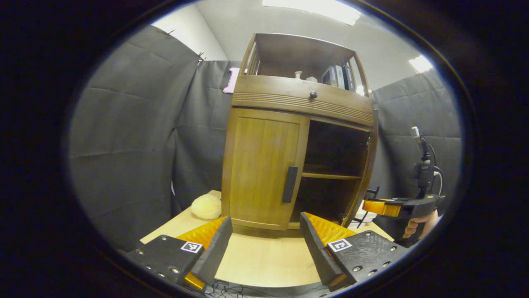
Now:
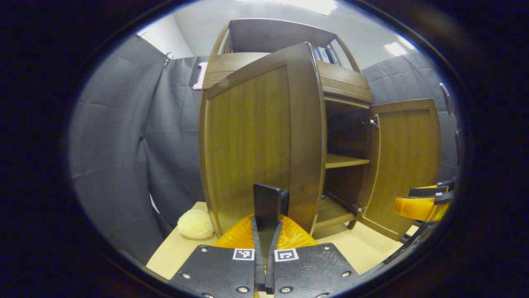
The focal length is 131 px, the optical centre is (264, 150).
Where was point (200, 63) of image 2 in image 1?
[230, 68]
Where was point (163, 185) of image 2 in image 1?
[185, 171]
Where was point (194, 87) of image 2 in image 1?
[224, 90]
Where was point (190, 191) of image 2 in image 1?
[208, 180]
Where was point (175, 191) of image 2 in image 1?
[195, 178]
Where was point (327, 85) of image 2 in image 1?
[324, 108]
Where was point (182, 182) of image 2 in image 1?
[203, 171]
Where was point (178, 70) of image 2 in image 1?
[211, 72]
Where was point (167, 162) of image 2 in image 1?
[193, 153]
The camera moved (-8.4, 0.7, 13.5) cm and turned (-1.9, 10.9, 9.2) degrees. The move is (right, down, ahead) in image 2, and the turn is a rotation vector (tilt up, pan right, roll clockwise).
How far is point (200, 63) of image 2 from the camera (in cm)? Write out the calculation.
Same point in image 1: (230, 68)
Lens distortion: too large to triangulate
Estimated depth ≈ 78.1 cm
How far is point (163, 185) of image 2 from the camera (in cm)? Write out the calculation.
Same point in image 1: (185, 171)
Lens distortion: too large to triangulate
Estimated depth ≈ 70.3 cm
